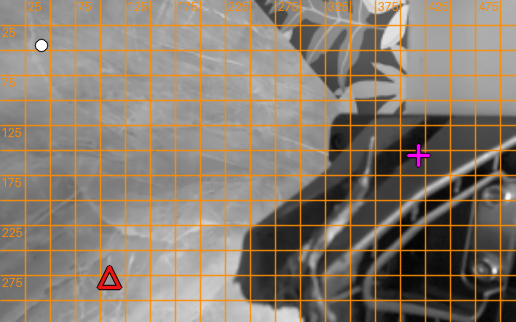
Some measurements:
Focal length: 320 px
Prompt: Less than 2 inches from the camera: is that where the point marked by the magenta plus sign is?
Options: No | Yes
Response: No

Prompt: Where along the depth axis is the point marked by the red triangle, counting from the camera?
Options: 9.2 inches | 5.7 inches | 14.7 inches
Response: 9.2 inches

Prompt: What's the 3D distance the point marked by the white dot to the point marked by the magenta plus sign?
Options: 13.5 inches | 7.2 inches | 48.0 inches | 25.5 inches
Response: 13.5 inches

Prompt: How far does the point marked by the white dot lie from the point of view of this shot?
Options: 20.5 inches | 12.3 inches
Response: 12.3 inches

